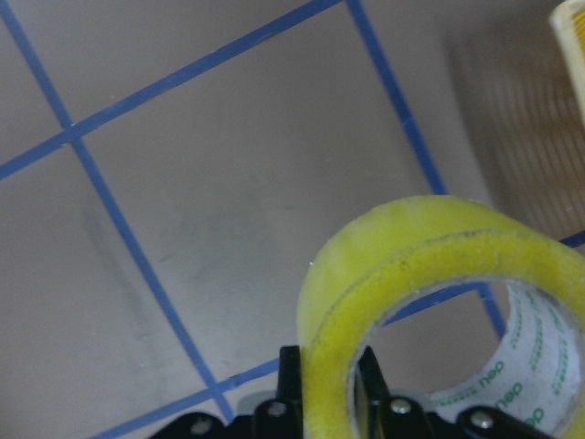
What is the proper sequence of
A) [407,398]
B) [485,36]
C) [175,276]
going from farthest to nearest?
[175,276] → [485,36] → [407,398]

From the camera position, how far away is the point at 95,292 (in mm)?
351

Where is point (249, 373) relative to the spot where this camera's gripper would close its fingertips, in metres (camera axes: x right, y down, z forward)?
(-0.052, 0.072, 0.197)

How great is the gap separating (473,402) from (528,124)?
218mm

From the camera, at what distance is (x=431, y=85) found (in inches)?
12.18

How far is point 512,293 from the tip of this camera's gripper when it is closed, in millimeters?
94

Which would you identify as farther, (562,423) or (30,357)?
(30,357)

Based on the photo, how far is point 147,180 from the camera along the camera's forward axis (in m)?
0.332

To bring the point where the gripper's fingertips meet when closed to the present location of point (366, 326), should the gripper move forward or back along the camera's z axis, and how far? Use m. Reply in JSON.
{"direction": "back", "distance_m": 0.029}

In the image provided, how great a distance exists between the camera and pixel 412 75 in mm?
309

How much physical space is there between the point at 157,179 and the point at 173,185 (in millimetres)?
13

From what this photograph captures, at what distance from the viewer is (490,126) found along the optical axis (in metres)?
0.312

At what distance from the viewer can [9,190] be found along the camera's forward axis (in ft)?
1.114

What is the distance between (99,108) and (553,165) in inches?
13.64

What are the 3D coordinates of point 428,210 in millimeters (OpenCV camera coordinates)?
(47, -2, 152)

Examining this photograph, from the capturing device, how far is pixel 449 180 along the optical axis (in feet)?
1.051

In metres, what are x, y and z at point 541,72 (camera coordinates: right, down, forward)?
(0.176, -0.104, 0.304)

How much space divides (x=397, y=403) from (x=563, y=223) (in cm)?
27.6

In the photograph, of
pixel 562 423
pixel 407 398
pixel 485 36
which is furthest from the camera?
pixel 485 36

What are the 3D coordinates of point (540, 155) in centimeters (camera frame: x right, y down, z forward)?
(18.1, -4.6, 31.3)

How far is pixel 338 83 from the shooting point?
1.025 ft

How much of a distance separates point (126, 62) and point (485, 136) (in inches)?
10.80

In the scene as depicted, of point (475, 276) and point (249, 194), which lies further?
point (249, 194)

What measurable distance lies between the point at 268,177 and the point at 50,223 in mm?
182

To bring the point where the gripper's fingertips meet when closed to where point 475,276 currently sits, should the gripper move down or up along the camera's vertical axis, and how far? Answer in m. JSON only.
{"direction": "up", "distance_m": 0.042}

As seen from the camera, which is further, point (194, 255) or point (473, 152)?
point (194, 255)

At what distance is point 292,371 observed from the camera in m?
0.137
